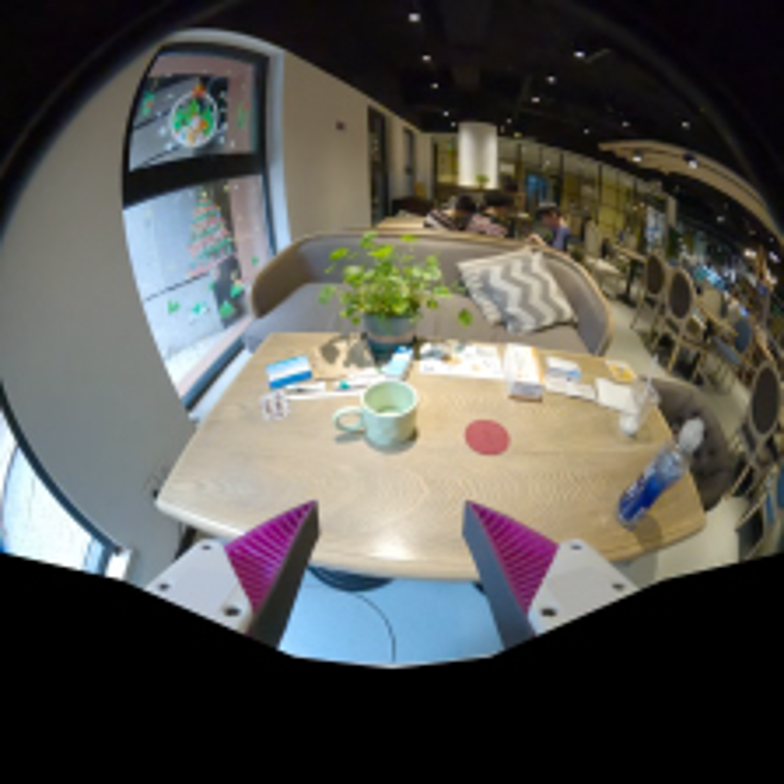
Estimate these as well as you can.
(1) Estimate the distance between the camera and the potted plant @ (x=386, y=288). Measure in centimeters. Round it. Number only.
Solution: 67
(2) For my lab report, what is the width of the green mug @ (x=397, y=421) in centimeters? Round it. Number only.
Solution: 11
(3) Which has more distance from the camera: the grey zigzag-patterned cushion @ (x=530, y=299) or the green mug @ (x=397, y=421)?
Solution: grey zigzag-patterned cushion
(4) How far would I have to move to get from the green mug @ (x=397, y=421) to the grey zigzag-patterned cushion @ (x=530, y=299) in a straight line in centimeters? Round it. Number only.
Solution: 119
